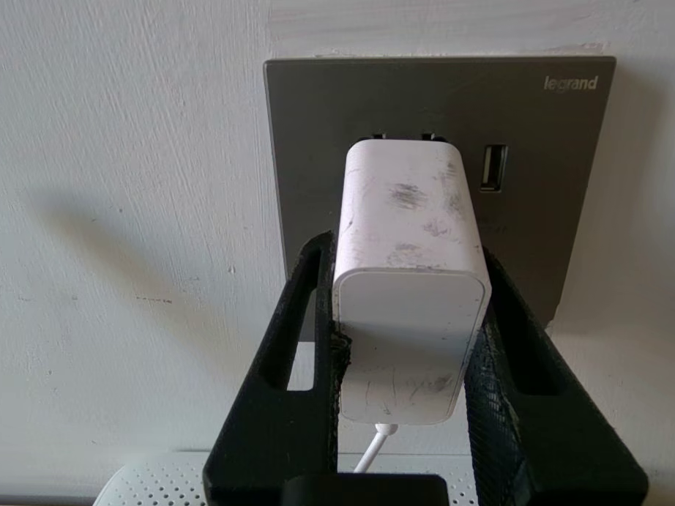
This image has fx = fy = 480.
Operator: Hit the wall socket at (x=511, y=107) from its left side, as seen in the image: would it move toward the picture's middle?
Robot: no
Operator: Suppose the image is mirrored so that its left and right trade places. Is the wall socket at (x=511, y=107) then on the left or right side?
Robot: left
